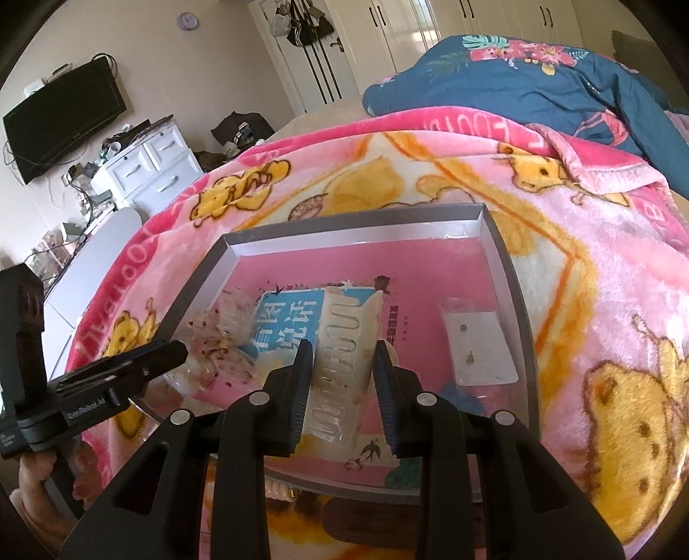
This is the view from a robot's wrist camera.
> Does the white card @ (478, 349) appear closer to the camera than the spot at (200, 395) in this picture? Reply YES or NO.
YES
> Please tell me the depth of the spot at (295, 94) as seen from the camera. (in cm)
265.1 cm
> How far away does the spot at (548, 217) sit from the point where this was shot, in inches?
8.6 in
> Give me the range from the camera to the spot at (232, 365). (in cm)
18.7 cm
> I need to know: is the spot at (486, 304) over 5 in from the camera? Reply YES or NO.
YES
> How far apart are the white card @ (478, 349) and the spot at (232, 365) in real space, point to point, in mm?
177 mm
